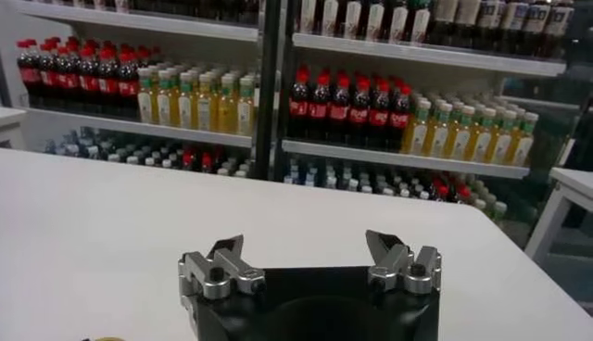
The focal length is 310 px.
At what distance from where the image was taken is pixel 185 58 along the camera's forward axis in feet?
4.329

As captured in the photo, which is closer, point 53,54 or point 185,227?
point 185,227

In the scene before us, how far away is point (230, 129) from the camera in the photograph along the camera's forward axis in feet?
3.668

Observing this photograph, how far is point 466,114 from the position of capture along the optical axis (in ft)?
3.407

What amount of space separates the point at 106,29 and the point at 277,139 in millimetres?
939

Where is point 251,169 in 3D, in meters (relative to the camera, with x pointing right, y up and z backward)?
(-0.165, 0.018, -1.054)

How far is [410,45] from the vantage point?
975 mm

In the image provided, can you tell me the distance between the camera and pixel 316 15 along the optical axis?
100.0 centimetres

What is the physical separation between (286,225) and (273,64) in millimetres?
615

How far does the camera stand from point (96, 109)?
3.684 ft

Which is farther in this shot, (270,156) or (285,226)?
(270,156)

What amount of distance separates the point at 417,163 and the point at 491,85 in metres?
0.573

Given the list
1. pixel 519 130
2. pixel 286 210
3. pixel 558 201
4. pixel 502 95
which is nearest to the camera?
pixel 286 210

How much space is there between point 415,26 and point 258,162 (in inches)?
26.44

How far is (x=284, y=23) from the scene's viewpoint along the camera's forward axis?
900mm

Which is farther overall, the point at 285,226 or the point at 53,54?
the point at 53,54

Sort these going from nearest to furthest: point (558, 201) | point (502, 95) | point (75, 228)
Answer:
1. point (75, 228)
2. point (558, 201)
3. point (502, 95)

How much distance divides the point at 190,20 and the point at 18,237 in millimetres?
832

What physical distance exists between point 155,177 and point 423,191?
3.183 ft

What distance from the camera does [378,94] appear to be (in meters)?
1.049

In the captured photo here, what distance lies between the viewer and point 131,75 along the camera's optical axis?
1.073 meters

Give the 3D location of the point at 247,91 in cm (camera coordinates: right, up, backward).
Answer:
(-18.2, 29.0, -107.3)

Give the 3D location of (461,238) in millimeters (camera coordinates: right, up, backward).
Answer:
(267, -106, -503)
